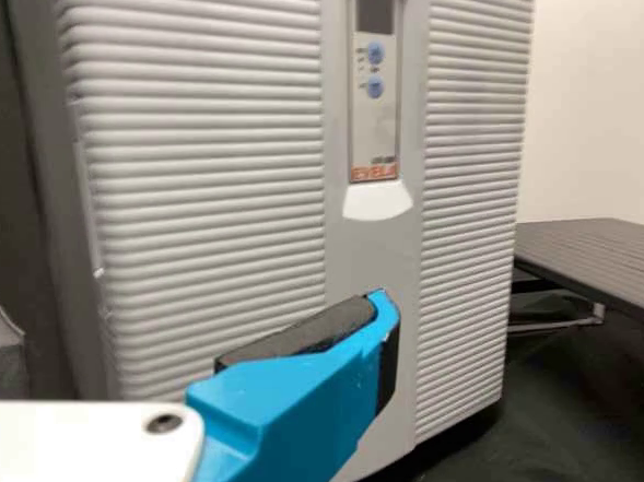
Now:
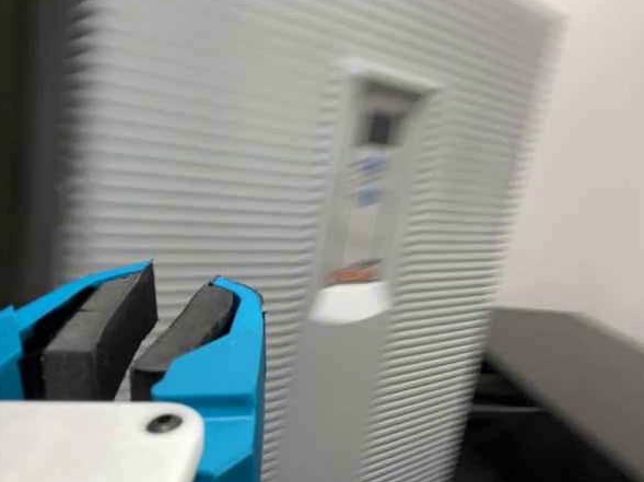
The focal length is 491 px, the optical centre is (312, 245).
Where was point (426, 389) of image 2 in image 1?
[465, 290]
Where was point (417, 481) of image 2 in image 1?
[469, 386]
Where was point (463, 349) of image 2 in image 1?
[496, 247]
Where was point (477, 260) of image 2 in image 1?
[497, 149]
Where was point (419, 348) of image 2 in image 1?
[451, 246]
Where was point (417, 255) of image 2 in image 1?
[434, 147]
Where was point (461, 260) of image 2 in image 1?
[481, 150]
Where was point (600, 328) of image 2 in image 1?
[637, 226]
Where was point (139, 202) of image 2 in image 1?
[143, 108]
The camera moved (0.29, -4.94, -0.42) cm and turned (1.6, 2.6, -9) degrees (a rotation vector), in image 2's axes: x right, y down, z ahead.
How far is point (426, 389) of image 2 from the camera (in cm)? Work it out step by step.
Match in image 1: (465, 290)
Lens distortion: small
With the camera's turn undone = (465, 290) rotated by (-1.6, -2.6, 9) degrees = (432, 325)
Disparity in y = 325 − 389 = -64 px
Pixels from centre = 325 − 245 = 80 px
Depth = (focal length × move down − pixels from centre × move ahead) ÷ disparity = (491 × (-4.94) − 80 × (-0.42)) ÷ (-64) = (-2425.54 − (-33.6)) ÷ (-64) = -2391.94 ÷ (-64) = 37.4 cm
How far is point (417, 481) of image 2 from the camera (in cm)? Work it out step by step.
Match in image 1: (469, 386)
Lens distortion: small
With the camera's turn undone = (469, 386) rotated by (-1.6, -2.6, 9) degrees = (421, 420)
Disparity in y = 420 − 481 = -61 px
Pixels from centre = 420 − 245 = 175 px
Depth = (focal length × move down − pixels from centre × move ahead) ÷ disparity = (491 × (-4.94) − 175 × (-0.42)) ÷ (-61) = (-2425.54 − (-73.5)) ÷ (-61) = -2352.04 ÷ (-61) = 38.6 cm
